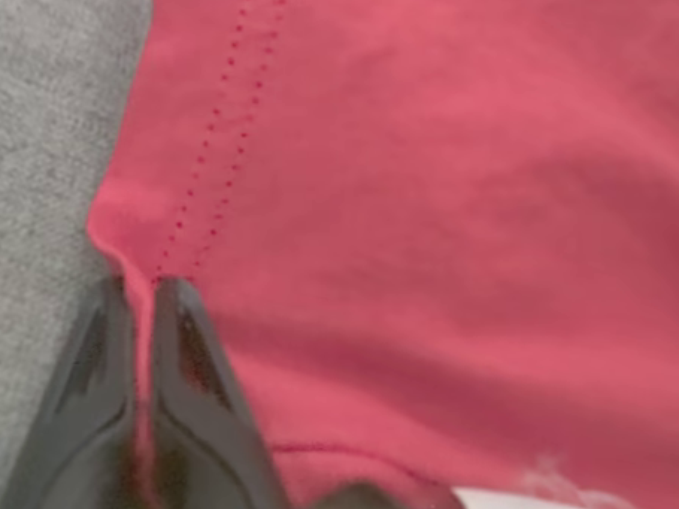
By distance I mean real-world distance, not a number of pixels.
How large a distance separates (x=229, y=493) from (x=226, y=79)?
6.0 cm

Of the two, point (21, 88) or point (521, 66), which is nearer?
point (21, 88)

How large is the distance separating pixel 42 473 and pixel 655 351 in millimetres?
103

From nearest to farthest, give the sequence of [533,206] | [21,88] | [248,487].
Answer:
1. [248,487]
2. [21,88]
3. [533,206]

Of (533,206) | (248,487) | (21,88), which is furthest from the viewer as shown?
(533,206)

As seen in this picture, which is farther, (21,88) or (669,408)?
(669,408)

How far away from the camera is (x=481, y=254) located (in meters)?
0.116

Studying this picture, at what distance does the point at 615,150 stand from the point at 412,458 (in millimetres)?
62

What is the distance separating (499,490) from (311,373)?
1.17 inches

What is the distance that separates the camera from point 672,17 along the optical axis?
14.6 cm

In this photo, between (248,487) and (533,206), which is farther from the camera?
(533,206)

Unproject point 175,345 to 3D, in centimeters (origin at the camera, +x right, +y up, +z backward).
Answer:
(-2.0, -1.1, -8.7)

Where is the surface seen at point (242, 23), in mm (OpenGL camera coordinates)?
(-14, 34, -107)

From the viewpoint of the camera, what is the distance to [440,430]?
111mm

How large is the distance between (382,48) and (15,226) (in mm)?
60

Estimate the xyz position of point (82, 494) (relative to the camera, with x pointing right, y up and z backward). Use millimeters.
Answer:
(-24, -23, -65)

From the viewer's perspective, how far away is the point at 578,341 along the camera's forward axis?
126 millimetres

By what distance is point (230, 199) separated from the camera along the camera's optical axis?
0.103 meters

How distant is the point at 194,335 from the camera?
0.296 feet

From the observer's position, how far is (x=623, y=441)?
12.2 centimetres

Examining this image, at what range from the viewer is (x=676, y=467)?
0.416 ft

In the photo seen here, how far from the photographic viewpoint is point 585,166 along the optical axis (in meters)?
0.128

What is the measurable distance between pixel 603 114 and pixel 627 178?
0.012 m
